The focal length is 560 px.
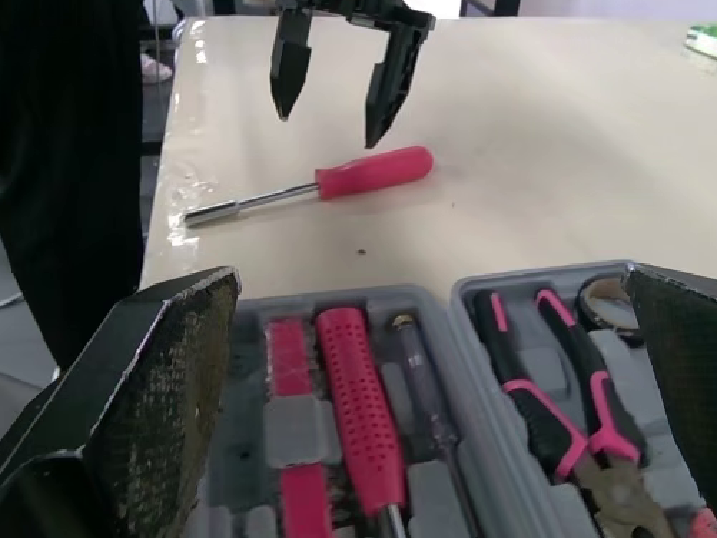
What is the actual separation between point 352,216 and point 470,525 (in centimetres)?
21.1

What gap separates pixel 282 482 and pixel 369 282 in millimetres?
134

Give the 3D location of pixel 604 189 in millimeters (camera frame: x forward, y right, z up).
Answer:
(405, 183, 59)

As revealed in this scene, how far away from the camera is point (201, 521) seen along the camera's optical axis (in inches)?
7.71

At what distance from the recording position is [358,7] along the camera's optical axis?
0.989ft

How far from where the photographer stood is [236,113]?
46.8cm

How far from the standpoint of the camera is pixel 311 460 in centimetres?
21.3

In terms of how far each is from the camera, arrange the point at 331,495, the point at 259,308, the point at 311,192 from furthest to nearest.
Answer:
the point at 311,192 → the point at 259,308 → the point at 331,495

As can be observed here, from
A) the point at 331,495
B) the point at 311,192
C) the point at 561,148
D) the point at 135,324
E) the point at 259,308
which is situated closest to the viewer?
the point at 135,324

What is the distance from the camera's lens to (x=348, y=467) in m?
0.213

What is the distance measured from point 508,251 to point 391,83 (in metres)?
0.124

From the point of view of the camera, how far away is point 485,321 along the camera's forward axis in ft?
0.884

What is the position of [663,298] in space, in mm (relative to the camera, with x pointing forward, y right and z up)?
(87, 49, -5)

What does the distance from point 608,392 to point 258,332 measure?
161 mm

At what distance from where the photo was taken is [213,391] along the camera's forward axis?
0.089 m

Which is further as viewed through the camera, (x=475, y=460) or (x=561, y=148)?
(x=561, y=148)

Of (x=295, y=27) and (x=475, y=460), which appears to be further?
(x=295, y=27)

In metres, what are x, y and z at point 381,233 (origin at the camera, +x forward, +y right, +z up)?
(0.349, 0.014, 0.022)

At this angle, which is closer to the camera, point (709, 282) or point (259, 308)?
point (709, 282)

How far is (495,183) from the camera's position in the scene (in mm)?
403

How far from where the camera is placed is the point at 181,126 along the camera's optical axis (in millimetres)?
450

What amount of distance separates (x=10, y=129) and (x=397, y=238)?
603 millimetres
